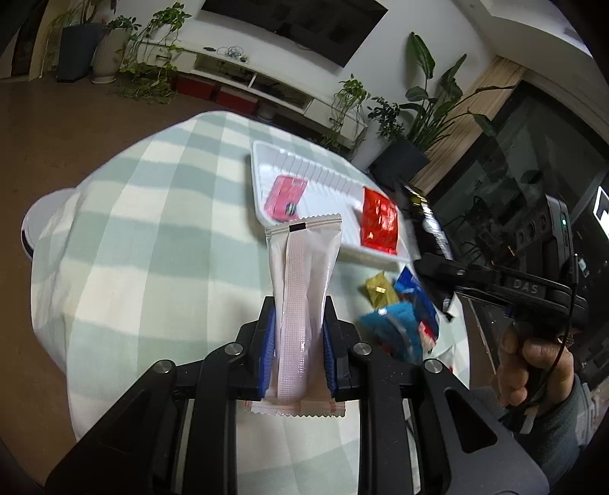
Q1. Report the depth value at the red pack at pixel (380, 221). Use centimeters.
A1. From the viewpoint of this photo, the red pack at pixel (380, 221) is 38.5 cm away.

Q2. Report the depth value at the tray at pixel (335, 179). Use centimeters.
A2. From the viewpoint of this photo, the tray at pixel (335, 179) is 45.0 cm away.

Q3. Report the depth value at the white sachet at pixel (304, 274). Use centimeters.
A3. From the viewpoint of this photo, the white sachet at pixel (304, 274) is 13.0 cm away.

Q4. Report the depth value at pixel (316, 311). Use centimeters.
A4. From the viewpoint of this photo, pixel (316, 311) is 11.9 cm away.

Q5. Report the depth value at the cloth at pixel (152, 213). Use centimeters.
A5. From the viewpoint of this photo, the cloth at pixel (152, 213) is 20.6 cm away.

